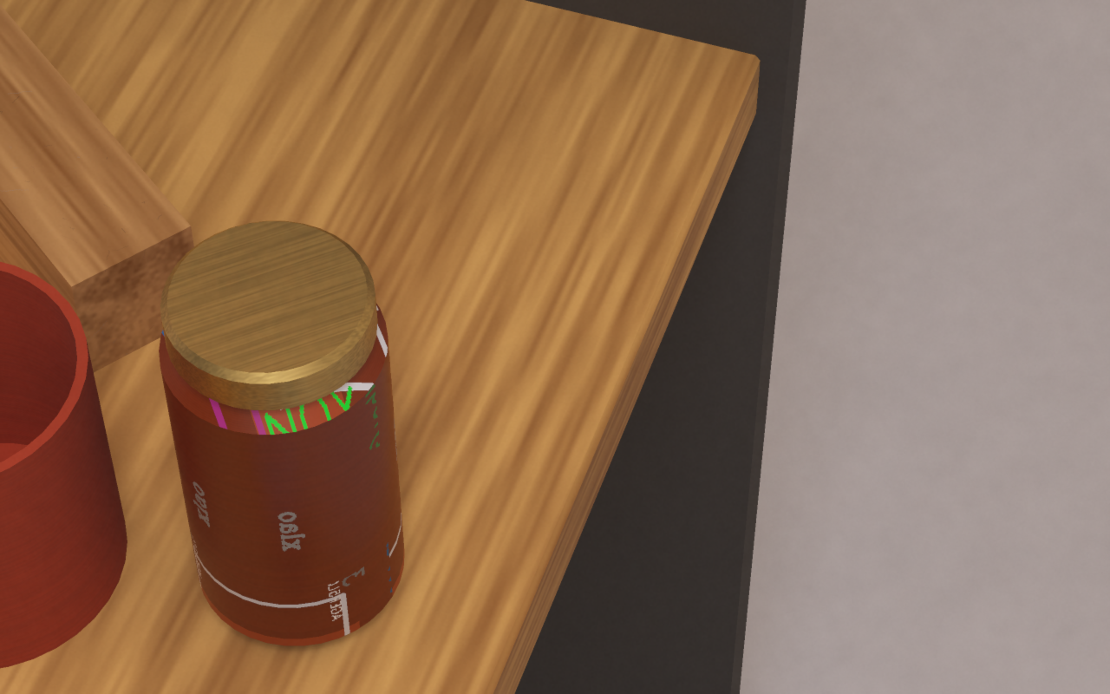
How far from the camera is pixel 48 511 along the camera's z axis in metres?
0.740

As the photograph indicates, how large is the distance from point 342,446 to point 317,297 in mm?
41

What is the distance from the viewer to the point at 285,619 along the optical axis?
2.514ft

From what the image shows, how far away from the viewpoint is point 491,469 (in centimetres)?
82.5

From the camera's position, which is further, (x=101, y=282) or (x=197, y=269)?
(x=101, y=282)

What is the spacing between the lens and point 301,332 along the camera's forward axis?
696mm

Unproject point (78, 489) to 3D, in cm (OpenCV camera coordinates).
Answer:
(-13.2, 4.0, 74.9)

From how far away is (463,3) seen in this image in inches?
37.64

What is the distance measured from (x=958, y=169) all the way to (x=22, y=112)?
106.6cm

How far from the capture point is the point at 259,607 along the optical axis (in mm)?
764

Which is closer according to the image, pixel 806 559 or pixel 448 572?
pixel 448 572

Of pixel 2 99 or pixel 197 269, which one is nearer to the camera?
pixel 197 269

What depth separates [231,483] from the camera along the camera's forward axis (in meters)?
0.720

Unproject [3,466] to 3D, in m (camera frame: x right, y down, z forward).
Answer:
(-0.147, 0.032, 0.717)

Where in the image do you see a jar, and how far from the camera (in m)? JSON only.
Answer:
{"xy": [284, 430], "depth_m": 0.700}

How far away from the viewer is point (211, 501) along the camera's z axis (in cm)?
73.3

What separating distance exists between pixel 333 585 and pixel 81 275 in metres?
0.135

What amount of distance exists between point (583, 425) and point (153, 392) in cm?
13.5
